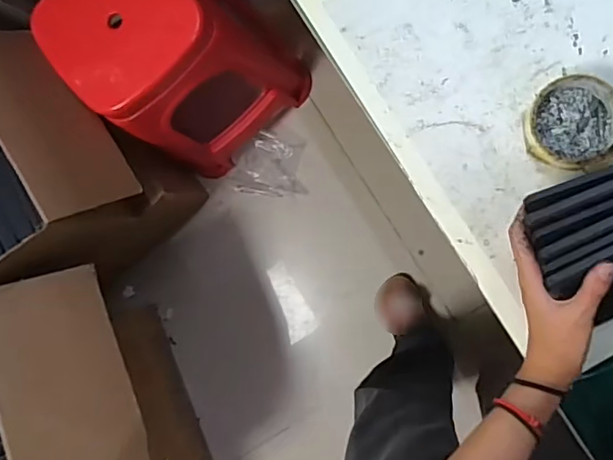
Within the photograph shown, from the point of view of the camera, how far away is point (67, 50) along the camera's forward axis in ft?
3.143

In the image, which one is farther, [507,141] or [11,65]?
[11,65]

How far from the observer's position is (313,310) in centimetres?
140.1

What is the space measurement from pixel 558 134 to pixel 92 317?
2.601ft

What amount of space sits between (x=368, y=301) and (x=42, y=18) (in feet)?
2.973

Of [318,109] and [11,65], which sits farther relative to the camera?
[318,109]

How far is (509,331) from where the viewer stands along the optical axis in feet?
1.784

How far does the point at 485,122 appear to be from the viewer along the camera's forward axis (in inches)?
21.36

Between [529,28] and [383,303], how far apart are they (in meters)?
0.876

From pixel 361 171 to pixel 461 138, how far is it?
0.801 m

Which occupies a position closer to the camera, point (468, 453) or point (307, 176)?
point (468, 453)

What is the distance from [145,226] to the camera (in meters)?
1.242

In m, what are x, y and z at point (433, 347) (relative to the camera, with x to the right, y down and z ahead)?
(0.292, 0.263, 1.276)

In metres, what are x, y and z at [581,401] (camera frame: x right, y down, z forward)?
(0.269, 0.166, 0.541)

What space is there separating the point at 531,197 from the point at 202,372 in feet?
3.817

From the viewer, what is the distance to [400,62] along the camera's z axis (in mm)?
562

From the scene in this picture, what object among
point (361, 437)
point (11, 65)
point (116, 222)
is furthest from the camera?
point (116, 222)

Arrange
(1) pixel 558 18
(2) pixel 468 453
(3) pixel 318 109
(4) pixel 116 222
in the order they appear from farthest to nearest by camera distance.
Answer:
(3) pixel 318 109, (4) pixel 116 222, (1) pixel 558 18, (2) pixel 468 453

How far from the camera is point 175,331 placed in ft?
4.771

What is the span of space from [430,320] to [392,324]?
0.284 feet

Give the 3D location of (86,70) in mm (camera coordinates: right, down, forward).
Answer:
(-374, -274, 957)

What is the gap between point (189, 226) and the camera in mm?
1394

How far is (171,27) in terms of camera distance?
3.048ft
